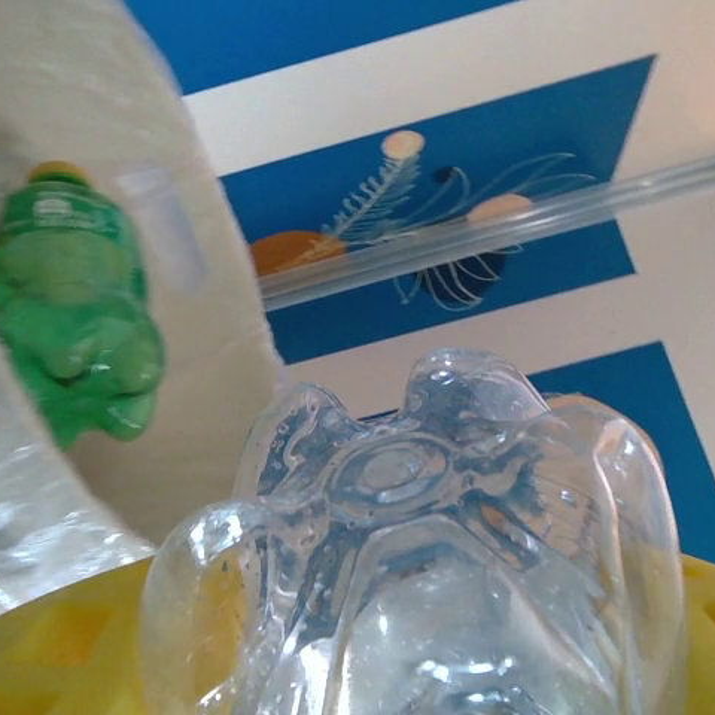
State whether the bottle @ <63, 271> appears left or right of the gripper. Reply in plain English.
It's left for the bottle @ <63, 271>.
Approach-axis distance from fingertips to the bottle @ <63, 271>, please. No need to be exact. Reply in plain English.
That'd be 14 centimetres.
